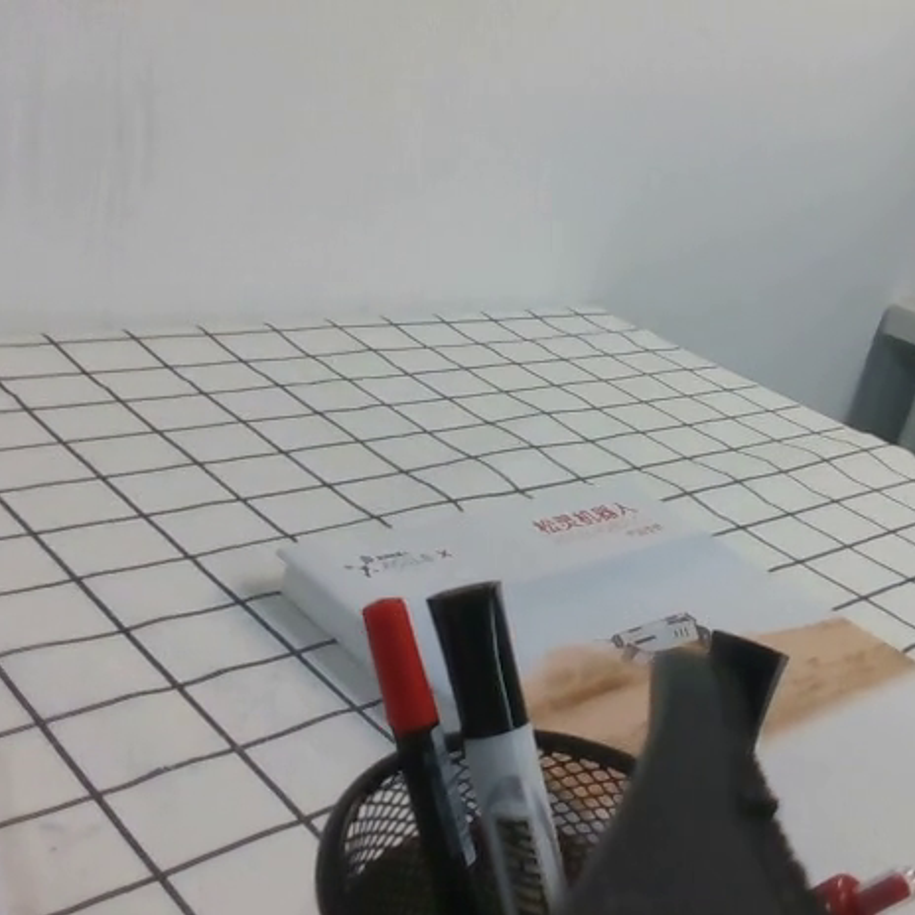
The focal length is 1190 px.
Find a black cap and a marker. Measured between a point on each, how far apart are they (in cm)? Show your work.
Black cap: at (470, 622), depth ≈ 24.6 cm
Marker: at (501, 754), depth ≈ 24.5 cm
Gap across the image ≈ 2.8 cm
Depth gap = 24.6 − 24.5 = 0.1 cm
Distance = √(gap across the image² + depth gap²) = √(2.8² + 0.1²) = 2.8 cm
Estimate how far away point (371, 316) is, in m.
0.849
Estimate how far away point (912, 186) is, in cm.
126.5
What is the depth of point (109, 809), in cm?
35.5
